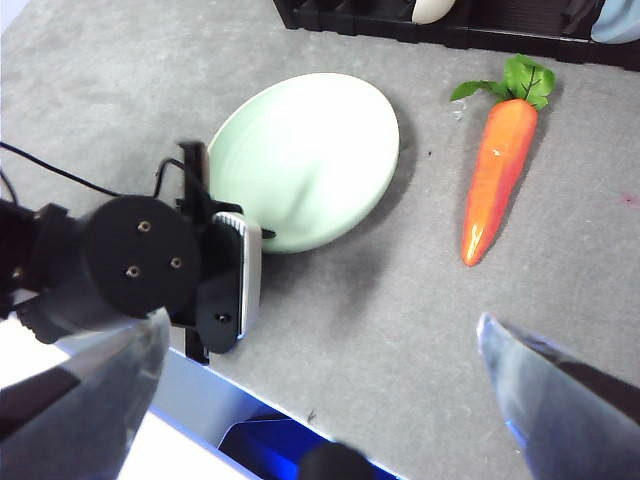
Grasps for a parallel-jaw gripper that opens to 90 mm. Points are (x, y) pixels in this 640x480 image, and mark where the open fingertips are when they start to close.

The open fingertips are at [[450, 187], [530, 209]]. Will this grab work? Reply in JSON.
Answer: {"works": true}

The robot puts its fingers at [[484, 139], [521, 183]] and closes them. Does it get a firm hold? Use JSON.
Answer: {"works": false, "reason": "finger_hits_object"}

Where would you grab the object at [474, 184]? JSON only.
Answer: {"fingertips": [[458, 183], [526, 196]]}

